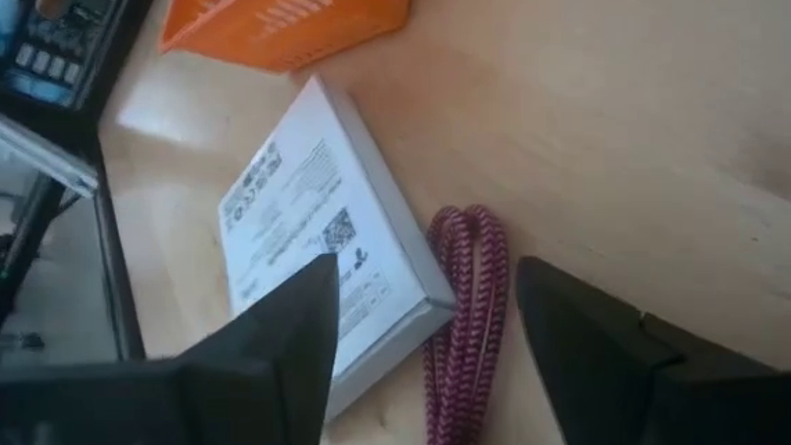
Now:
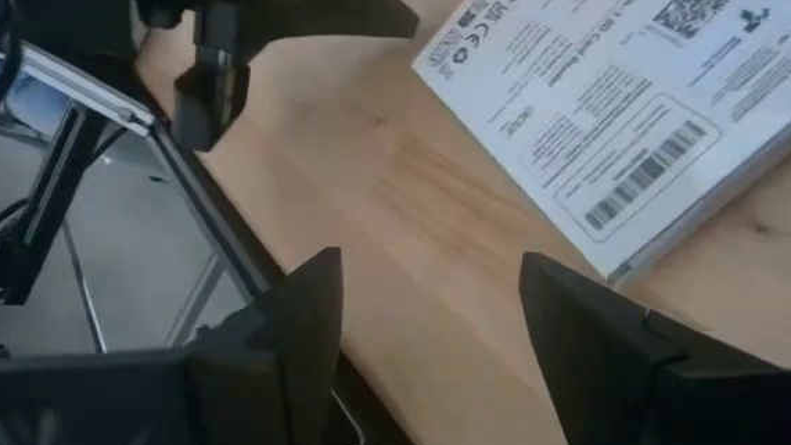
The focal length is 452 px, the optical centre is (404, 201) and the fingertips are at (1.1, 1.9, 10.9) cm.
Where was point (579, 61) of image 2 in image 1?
[284, 252]
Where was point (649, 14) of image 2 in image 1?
[321, 226]
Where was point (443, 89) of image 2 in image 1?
[225, 240]
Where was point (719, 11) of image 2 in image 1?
[349, 242]
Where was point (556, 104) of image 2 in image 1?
[267, 284]
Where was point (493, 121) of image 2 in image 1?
[240, 283]
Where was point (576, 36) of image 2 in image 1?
[288, 227]
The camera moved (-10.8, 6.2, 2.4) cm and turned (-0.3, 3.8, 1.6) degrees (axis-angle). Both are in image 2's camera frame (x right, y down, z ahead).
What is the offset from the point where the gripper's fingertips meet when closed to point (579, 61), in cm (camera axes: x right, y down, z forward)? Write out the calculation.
In image 1: (284, 252)
Lens distortion: small
Corrected for the turn = (284, 252) rotated by (0.3, -3.8, -1.6) degrees = (253, 254)
Shift in x = 253 - 579 = -326 px
Pixels from centre = 253 - 404 = -151 px
Depth = (focal length * move right - pixels from centre * move ahead) / shift = (452 * (-10.8) - (-151) * 2.4) / (-326) = (-4881.6 - (-362.4)) / (-326) = -4519.2 / (-326) = 13.9 cm
Right of the camera = (x - centre x) * depth / focal length = (579 - 404) * 13.9 / 452 = 5.4 cm
Down from the camera = (y - centre y) * depth / focal length = (61 - 201) * 13.9 / 452 = -4.3 cm
From the fingertips = (right, down, depth) - fingertips = (5.4, -4.3, 13.9) - (1.1, 1.9, 10.9) = (4.3, -6.2, 3.0) cm
Would closing now pinch that exact spot? no
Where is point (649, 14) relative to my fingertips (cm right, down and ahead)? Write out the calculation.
In image 1: (321, 226)
Lens distortion: small
Corrected for the turn = (321, 226) rotated by (0.3, -3.8, -1.6) degrees = (290, 227)
Shift in x = 290 - 649 = -359 px
Pixels from centre = 290 - 404 = -114 px
Depth = (focal length * move right - pixels from centre * move ahead) / shift = (452 * (-10.8) - (-114) * 2.4) / (-359) = (-4881.6 - (-273.6)) / (-359) = -4608 / (-359) = 12.8 cm
Right of the camera = (x - centre x) * depth / focal length = (649 - 404) * 12.8 / 452 = 6.9 cm
Down from the camera = (y - centre y) * depth / focal length = (14 - 201) * 12.8 / 452 = -5.3 cm
From the fingertips = (right, down, depth) - fingertips = (6.9, -5.3, 12.8) - (1.1, 1.9, 10.9) = (5.8, -7.2, 1.9) cm
Would closing now pinch that exact spot? no
